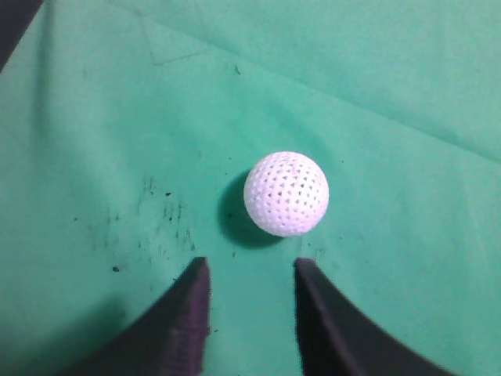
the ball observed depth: 7 inches
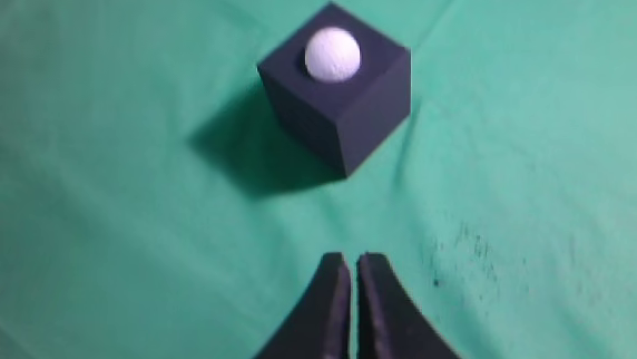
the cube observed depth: 15 inches
